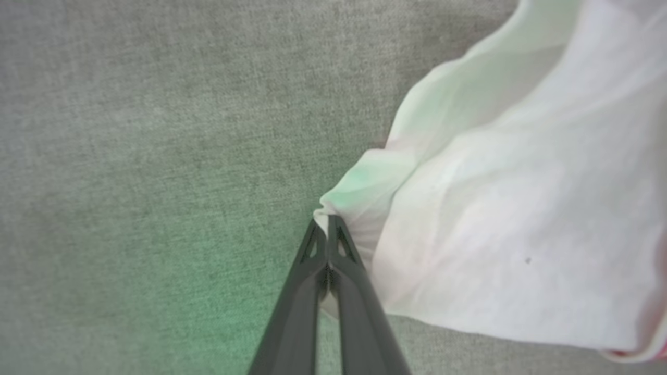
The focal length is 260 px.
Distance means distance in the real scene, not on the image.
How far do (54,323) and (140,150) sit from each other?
0.083m

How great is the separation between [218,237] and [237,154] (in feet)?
0.100

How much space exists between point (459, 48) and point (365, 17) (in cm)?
3.3

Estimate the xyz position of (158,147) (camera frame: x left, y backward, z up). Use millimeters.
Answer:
(59, -85, 11)

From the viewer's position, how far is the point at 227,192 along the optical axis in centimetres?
8.8

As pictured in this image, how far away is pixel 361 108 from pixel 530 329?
4.41 inches

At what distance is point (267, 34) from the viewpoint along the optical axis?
0.082m

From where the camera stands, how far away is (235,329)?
0.096 m

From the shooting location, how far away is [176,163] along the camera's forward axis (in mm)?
86

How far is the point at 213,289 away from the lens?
9.3cm

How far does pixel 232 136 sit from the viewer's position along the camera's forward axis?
3.35 inches

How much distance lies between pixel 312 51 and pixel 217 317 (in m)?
0.102

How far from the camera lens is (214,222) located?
89 millimetres

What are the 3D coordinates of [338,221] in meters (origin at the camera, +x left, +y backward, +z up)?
(-0.002, -0.088, -0.014)

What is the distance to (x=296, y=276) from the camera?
69 mm

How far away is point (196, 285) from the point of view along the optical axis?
0.093 m

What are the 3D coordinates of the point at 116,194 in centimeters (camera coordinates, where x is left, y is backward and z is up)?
(7.6, -8.7, -0.5)

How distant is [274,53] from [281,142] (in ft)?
0.095
